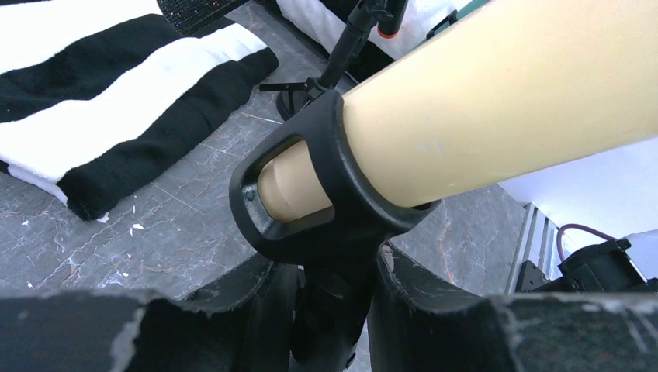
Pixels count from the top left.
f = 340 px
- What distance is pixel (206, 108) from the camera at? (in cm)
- 35.9 cm.
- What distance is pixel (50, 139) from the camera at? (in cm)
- 24.5 cm.
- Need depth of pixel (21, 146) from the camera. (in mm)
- 231 mm.
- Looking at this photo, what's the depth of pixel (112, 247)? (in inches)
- 10.1 in.
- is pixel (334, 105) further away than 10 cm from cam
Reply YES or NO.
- NO.
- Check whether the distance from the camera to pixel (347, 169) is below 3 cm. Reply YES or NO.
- NO.
